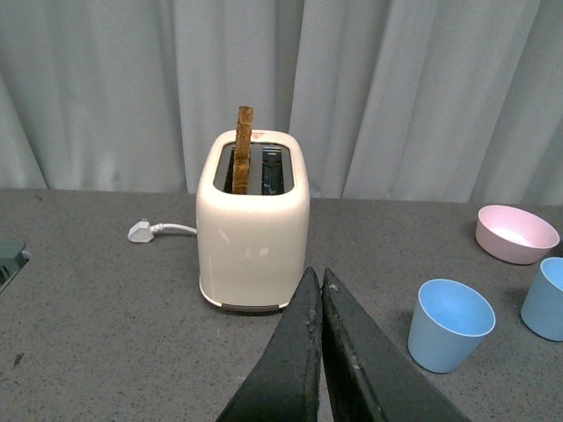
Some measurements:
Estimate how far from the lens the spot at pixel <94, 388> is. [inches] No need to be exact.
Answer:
14 in
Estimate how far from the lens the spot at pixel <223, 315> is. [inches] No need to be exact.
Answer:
17 in
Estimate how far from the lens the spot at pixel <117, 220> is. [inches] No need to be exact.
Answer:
24 in
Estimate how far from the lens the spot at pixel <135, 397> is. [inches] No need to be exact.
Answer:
14 in
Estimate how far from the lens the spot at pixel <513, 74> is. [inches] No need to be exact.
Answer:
23 in
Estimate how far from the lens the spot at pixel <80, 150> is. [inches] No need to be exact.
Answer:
25 in
